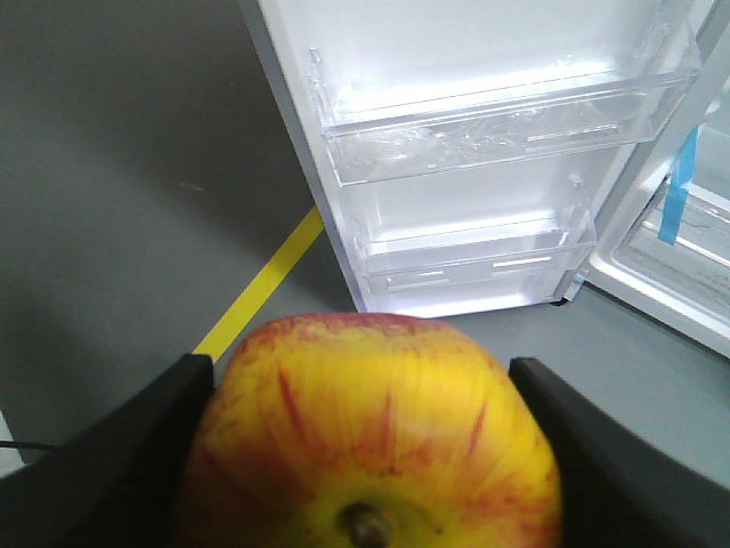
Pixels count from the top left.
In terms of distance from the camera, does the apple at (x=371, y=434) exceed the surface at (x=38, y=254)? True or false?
false
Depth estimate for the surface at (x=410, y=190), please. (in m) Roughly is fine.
roughly 0.66 m
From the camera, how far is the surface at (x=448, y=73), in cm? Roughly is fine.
roughly 49 cm
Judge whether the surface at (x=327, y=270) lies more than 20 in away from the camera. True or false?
true
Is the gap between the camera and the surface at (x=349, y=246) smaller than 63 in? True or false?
true
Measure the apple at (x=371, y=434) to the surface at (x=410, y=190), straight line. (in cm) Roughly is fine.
roughly 59 cm
